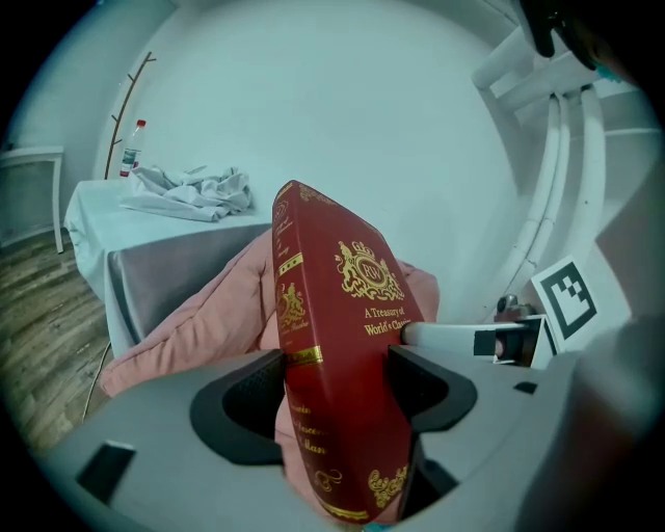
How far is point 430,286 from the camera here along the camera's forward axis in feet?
1.716

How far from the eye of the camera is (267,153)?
57.0 cm

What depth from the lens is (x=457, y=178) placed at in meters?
0.545

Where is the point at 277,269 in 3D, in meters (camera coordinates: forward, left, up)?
(0.111, 0.042, -0.002)

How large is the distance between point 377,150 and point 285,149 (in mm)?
388

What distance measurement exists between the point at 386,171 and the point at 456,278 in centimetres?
63.0

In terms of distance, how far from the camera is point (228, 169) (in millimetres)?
487

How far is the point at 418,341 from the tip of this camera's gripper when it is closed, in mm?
62

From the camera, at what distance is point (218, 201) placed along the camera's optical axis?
0.375m

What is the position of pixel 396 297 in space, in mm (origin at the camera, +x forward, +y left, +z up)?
(148, -60, -31)

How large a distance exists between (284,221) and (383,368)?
0.138m

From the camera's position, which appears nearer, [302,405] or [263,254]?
[302,405]

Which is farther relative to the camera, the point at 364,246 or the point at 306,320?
the point at 364,246

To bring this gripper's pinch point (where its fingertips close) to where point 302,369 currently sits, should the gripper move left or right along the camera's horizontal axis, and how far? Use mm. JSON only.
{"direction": "left", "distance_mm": 27}

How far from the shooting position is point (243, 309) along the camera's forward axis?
1.119ft

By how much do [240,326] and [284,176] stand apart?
59.7cm

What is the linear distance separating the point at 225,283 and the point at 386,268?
35.3 cm

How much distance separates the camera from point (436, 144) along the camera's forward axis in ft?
1.677

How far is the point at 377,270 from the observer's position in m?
0.148

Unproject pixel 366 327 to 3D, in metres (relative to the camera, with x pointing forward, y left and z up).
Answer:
(0.109, -0.023, -0.045)

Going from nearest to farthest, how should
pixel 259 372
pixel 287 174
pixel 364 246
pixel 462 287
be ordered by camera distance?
1. pixel 259 372
2. pixel 364 246
3. pixel 287 174
4. pixel 462 287

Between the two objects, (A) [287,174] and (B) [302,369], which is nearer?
(B) [302,369]

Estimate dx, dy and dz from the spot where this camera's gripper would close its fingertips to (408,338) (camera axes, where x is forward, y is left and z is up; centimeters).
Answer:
(1.5, -5.7, -1.0)

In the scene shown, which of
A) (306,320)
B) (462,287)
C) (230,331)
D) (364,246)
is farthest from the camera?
(462,287)

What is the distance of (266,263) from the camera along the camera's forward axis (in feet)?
1.371

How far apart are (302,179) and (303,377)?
687mm

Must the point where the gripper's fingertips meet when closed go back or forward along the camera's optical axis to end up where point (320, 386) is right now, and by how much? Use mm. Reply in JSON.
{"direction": "back", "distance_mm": 36}
